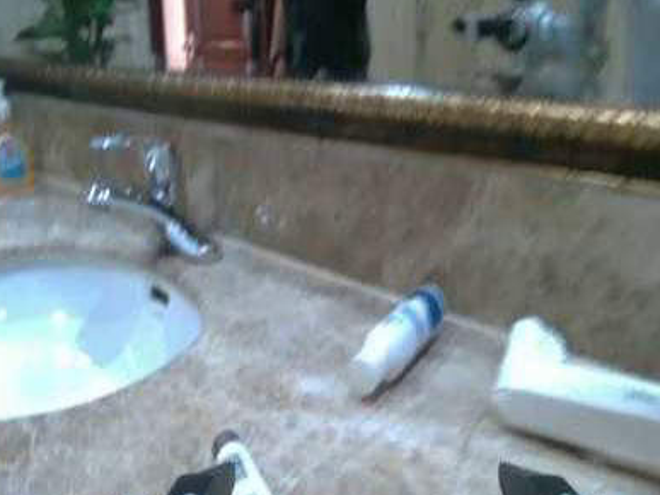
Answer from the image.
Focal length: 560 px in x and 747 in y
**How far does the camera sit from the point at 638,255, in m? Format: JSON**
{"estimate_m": 0.471}

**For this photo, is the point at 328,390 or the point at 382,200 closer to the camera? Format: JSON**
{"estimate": "point at 328,390"}

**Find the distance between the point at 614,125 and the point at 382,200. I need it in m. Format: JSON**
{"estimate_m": 0.254}

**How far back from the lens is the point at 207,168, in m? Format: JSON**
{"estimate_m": 0.847}

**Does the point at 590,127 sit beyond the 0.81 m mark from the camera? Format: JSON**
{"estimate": false}

